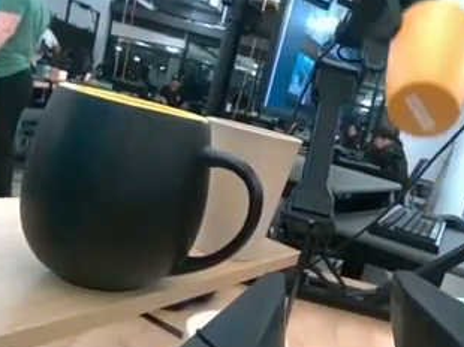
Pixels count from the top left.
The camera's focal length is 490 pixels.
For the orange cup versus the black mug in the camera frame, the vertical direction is up.
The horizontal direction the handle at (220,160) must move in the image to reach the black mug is left.
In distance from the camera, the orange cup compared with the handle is farther.
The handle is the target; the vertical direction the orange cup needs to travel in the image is down.
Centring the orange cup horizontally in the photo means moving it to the left.
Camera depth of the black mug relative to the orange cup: closer.
